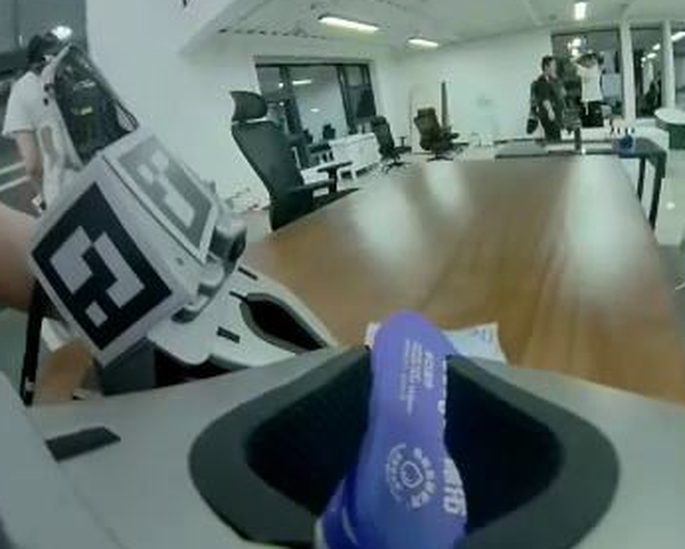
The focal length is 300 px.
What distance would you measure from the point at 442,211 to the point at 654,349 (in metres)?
0.380

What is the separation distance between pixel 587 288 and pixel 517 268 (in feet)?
0.248

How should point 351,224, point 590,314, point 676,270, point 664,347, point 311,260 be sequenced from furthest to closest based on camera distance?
point 676,270 → point 351,224 → point 311,260 → point 590,314 → point 664,347

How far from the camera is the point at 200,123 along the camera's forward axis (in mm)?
3925

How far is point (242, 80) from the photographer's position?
4.163 meters

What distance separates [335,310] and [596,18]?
681.6cm

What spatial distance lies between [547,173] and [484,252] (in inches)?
14.06

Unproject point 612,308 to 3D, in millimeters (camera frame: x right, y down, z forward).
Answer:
(216, 40, 187)

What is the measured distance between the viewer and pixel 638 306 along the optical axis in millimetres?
176

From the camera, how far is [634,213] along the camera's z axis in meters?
0.281

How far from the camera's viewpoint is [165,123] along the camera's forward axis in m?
3.582

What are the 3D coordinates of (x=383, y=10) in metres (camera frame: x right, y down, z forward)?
(0.413, -3.899, 3.399)

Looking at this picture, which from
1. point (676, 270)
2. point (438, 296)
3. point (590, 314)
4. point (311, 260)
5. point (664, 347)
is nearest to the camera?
point (664, 347)

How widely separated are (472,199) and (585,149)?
4.799 feet

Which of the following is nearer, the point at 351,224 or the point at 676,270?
the point at 351,224

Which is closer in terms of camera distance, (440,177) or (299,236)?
(299,236)

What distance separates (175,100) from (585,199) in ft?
15.501

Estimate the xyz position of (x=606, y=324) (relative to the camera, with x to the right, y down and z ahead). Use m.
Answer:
(0.199, 0.050, 0.180)

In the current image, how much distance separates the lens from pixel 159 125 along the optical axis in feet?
11.578

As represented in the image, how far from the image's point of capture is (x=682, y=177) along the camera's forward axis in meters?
2.083

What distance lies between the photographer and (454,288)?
28.8 centimetres

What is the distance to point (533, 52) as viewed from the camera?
3678 mm

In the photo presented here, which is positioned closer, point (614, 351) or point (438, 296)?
point (614, 351)
